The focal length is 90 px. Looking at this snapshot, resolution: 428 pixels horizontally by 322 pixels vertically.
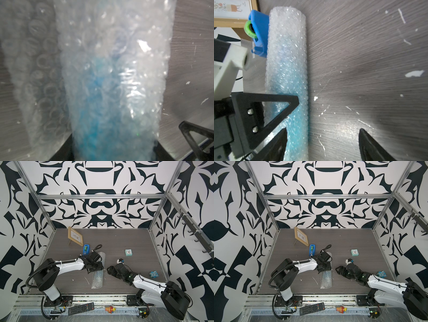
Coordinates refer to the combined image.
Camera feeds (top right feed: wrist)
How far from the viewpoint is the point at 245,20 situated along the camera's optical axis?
32.5 centimetres

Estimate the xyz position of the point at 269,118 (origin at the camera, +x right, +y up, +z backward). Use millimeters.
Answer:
(-82, -56, -147)

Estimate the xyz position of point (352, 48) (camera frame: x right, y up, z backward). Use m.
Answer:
(0.044, 0.041, -0.122)

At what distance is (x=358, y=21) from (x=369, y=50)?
0.039m

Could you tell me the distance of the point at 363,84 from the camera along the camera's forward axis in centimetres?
11.4

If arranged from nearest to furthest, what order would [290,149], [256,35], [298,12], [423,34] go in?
[423,34]
[290,149]
[298,12]
[256,35]

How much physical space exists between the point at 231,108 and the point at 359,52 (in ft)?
0.574

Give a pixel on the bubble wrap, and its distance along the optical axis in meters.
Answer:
(286, 48), 0.160 meters

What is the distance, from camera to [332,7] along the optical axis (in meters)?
0.141

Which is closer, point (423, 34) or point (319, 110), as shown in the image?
point (423, 34)

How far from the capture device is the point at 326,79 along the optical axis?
15.2 centimetres

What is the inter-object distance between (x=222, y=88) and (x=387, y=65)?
0.209m

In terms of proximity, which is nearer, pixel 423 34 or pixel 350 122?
pixel 423 34

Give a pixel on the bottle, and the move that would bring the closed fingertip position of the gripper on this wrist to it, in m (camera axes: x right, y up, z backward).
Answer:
(296, 125), offset (-0.047, -0.020, -0.059)

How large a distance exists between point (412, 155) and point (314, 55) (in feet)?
0.572

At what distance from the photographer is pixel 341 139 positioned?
0.447 ft

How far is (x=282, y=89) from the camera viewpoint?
0.513 feet

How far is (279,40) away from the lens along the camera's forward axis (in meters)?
0.161

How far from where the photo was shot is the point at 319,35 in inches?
6.28
